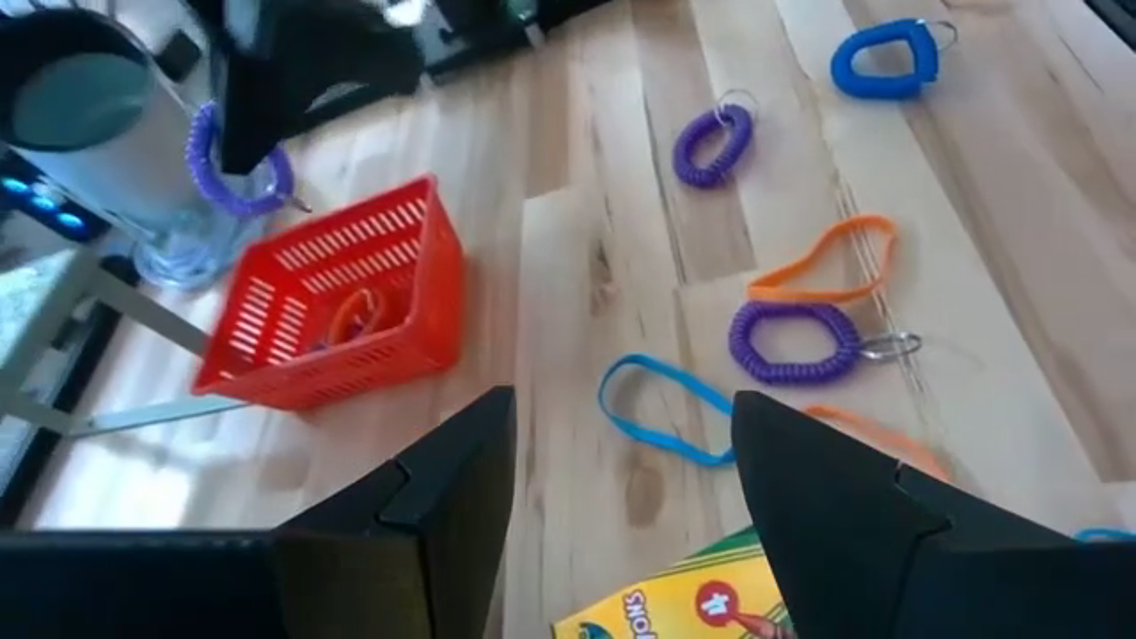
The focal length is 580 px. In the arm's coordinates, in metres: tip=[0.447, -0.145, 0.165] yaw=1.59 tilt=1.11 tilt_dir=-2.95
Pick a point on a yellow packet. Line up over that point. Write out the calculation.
Yellow packet: pixel (684, 606)
Spot straight below the gripper: (724, 611)
Gap right in the image ~ -0.014 m
Gap up in the image ~ 0.003 m
Image right, in the arm's axes = (cos(yaw), sin(yaw)) = (cos(1.59), sin(1.59)) = (-0.019, 1.000)
Image up, in the arm's axes = (-sin(yaw), cos(yaw)) = (-1.000, -0.019)
Move = gap right * image right + gap up * image up = -0.014 * (-0.019, 1.000) + 0.003 * (-1.000, -0.019) = (-0.003, -0.014) m
Target = tip + move = (0.447, -0.145) + (-0.003, -0.014) = (0.444, -0.159) m
Length of the move = sqrt((-0.003)**2 + (-0.014)**2) = 0.014 m
Lined up already (within 0.02 m)? 0.014 < 0.02, so yes
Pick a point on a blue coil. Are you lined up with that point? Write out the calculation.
Blue coil: pixel (886, 59)
Spot straight below the gripper: (724, 611)
Gap right in the image ~ 0.143 m
Gap up in the image ~ 0.265 m
Image right, in the arm's axes = (cos(yaw), sin(yaw)) = (cos(1.59), sin(1.59)) = (-0.019, 1.000)
Image up, in the arm's axes = (-sin(yaw), cos(yaw)) = (-1.000, -0.019)
Move = gap right * image right + gap up * image up = 0.143 * (-0.019, 1.000) + 0.265 * (-1.000, -0.019) = (-0.268, 0.138) m
Target = tip + move = (0.447, -0.145) + (-0.268, 0.138) = (0.179, -0.007) m
Length of the move = sqrt((-0.268)**2 + 0.138**2) = 0.301 m
Lined up (within 0.02 m)? 0.301 >= 0.02, so no
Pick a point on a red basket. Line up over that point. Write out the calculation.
Red basket: pixel (339, 293)
Spot straight below the gripper: (724, 611)
Gap right in the image ~ -0.226 m
Gap up in the image ~ 0.227 m
Image right, in the arm's axes = (cos(yaw), sin(yaw)) = (cos(1.59), sin(1.59)) = (-0.019, 1.000)
Image up, in the arm's axes = (-sin(yaw), cos(yaw)) = (-1.000, -0.019)
Move = gap right * image right + gap up * image up = -0.226 * (-0.019, 1.000) + 0.227 * (-1.000, -0.019) = (-0.223, -0.230) m
Target = tip + move = (0.447, -0.145) + (-0.223, -0.230) = (0.224, -0.375) m
Length of the move = sqrt((-0.223)**2 + (-0.230)**2) = 0.320 m
Lined up already (within 0.02 m)? 0.320 >= 0.02, so no
